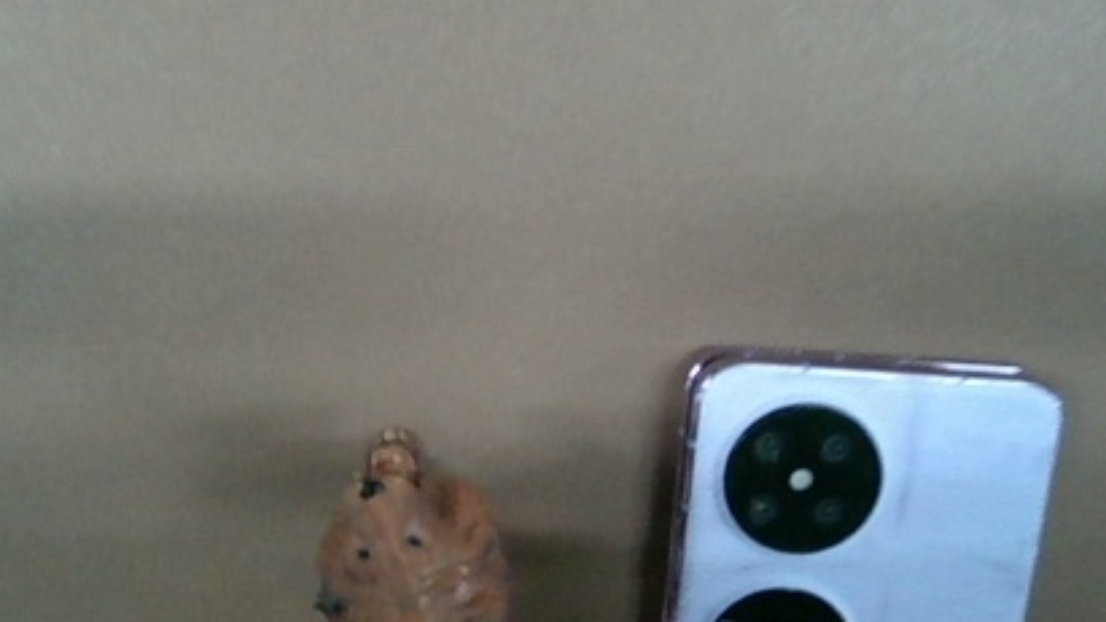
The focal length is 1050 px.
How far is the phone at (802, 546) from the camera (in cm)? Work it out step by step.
Physical size: about 7.3 cm
Edges: (673, 535), (1032, 568)
Size in the image = sqrt((1032 - 673)^2 + (568 - 535)^2) = 361 px
Distance = focal length * physical size / size in the image = 1050 * 7.3 / 361 = 21.2 cm
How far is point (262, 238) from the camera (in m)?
0.216
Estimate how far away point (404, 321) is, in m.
0.219
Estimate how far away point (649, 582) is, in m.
0.231
